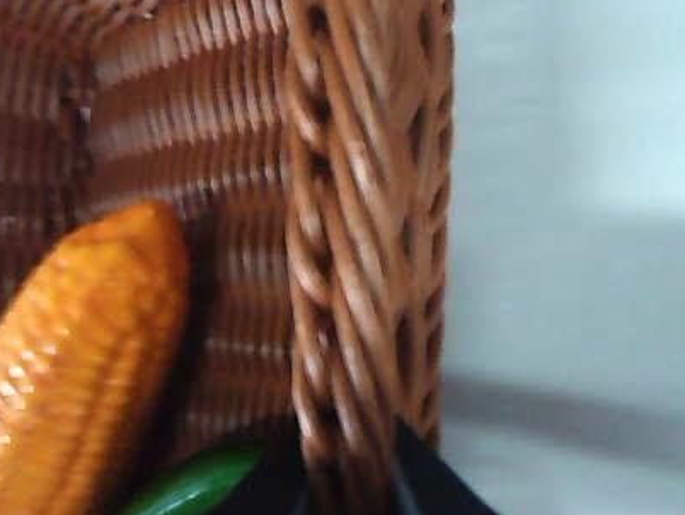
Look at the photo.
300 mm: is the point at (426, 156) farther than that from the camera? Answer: No.
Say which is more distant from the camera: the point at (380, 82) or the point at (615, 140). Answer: The point at (615, 140).
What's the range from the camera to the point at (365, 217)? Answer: 106 mm.
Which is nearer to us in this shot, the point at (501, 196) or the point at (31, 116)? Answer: The point at (501, 196).
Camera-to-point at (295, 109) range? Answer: 111 mm.
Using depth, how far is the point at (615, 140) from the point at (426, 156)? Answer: 75 mm.
